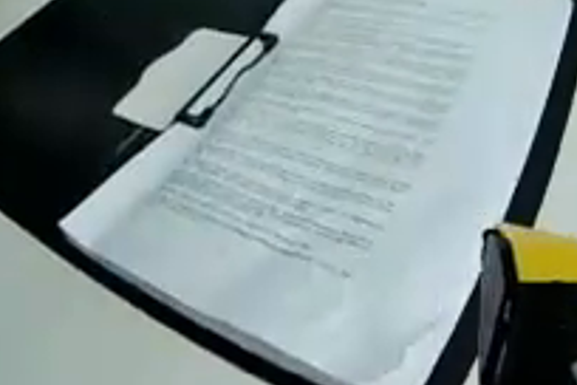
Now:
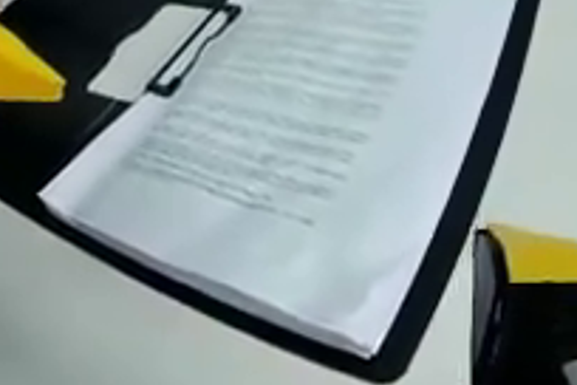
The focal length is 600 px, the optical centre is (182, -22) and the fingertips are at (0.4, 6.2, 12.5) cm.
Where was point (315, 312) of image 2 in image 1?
[348, 370]
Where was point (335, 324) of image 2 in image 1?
[367, 383]
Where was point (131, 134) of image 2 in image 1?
[159, 166]
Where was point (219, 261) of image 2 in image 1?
[249, 311]
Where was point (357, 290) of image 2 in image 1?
[393, 349]
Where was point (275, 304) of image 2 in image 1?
[307, 360]
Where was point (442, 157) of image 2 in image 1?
[484, 208]
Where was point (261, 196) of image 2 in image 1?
[296, 243]
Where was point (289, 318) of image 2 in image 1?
[321, 375]
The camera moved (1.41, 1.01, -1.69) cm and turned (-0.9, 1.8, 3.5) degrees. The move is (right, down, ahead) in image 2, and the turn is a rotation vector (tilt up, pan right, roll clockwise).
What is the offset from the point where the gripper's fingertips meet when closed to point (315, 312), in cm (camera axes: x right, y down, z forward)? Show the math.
Same point in image 1: (348, 370)
Lens distortion: too large to triangulate
Depth ≈ 22.1 cm
Right of the camera ≈ 5.6 cm
Down from the camera ≈ 14.1 cm
From the fingertips = (right, down, depth) - fingertips = (5.6, 14.1, 22.1) - (0.4, 6.2, 12.5) = (5.2, 7.9, 9.6) cm
Between the fingers? no
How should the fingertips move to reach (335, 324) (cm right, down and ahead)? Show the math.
Same point in image 1: (367, 383)
Lens distortion: too large to triangulate
Depth ≈ 21.5 cm
Right of the camera ≈ 6.4 cm
Down from the camera ≈ 14.4 cm
From the fingertips = (right, down, depth) - fingertips = (6.4, 14.4, 21.5) - (0.4, 6.2, 12.5) = (6.0, 8.2, 9.0) cm
Between the fingers? no
